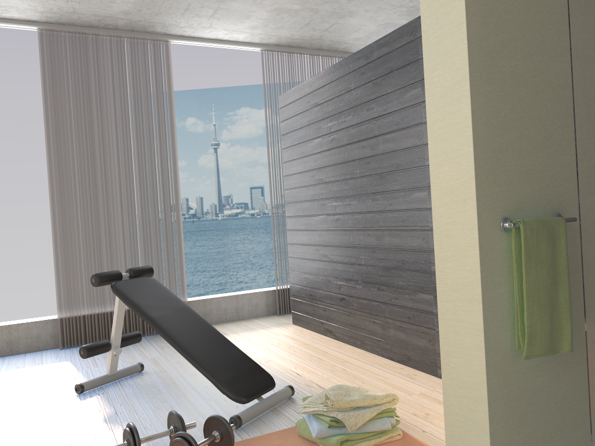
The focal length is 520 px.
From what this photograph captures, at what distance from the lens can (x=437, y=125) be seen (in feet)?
5.52

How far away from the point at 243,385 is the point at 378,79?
2.11 meters

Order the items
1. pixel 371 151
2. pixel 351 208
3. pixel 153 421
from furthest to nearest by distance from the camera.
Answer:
pixel 351 208 > pixel 371 151 > pixel 153 421

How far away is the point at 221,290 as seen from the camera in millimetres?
34496

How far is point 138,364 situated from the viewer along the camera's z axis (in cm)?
355

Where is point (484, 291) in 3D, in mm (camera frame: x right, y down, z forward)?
(570, 209, 1567)

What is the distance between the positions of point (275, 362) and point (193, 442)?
162 centimetres

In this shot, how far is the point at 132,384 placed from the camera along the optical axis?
3311mm

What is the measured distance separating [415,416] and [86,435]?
1.62 metres

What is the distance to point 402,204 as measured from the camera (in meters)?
3.27

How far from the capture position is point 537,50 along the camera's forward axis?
1684 millimetres

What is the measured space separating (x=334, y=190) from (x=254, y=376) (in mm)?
1700

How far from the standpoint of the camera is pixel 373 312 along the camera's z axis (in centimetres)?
363

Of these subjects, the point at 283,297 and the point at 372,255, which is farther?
the point at 283,297

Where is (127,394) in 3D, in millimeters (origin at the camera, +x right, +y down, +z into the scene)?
(-1030, 1041, 3123)

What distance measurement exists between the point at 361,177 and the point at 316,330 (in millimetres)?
1483

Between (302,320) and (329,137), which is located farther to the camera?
(302,320)

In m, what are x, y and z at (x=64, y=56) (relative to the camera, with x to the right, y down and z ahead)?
(-2.00, -1.43, 4.43)

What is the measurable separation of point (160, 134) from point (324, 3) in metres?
1.88

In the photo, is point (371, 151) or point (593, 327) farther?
point (371, 151)

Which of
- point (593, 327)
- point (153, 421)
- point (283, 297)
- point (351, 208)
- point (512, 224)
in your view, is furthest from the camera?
point (283, 297)

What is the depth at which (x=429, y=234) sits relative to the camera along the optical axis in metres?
3.06

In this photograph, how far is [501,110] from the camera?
1.61 m
